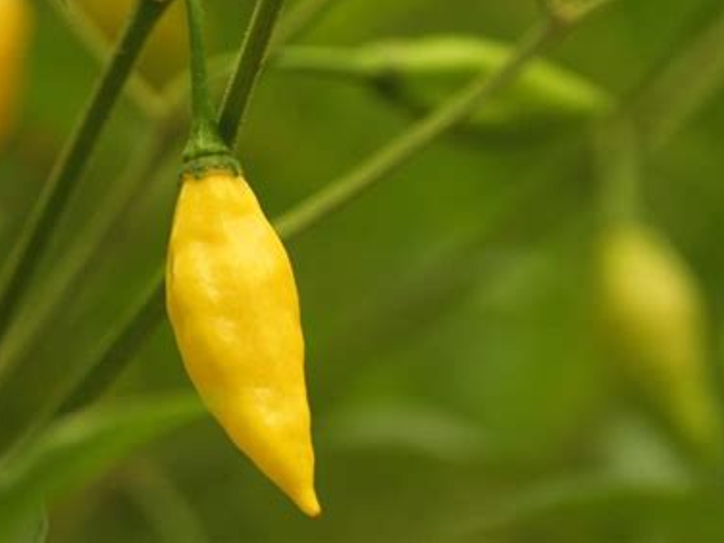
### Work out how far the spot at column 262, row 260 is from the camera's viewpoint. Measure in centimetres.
48 cm

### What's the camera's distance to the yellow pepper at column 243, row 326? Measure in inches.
19 in

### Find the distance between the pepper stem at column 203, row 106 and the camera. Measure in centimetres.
49 cm

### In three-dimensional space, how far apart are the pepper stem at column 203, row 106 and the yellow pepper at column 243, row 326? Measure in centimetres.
3 cm

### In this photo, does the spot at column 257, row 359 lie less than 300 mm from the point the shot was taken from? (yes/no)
no

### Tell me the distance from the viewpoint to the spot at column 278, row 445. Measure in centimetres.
48 cm

